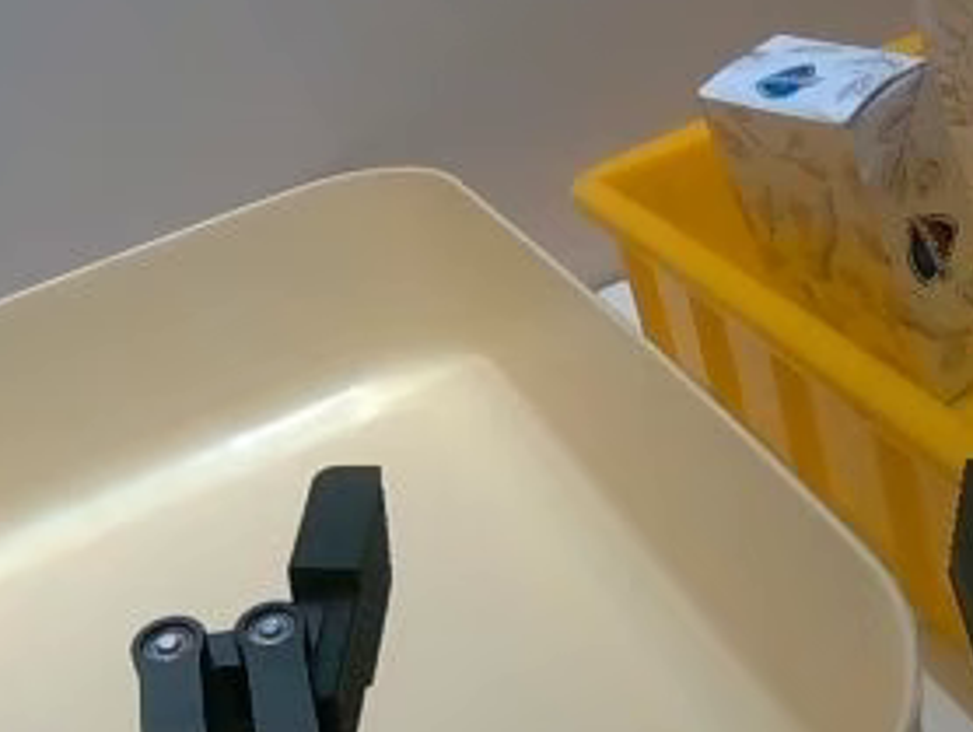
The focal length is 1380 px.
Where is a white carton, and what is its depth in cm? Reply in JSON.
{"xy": [827, 127], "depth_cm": 34.8}
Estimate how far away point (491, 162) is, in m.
0.502
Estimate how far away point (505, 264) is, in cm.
41.1
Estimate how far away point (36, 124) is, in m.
0.438
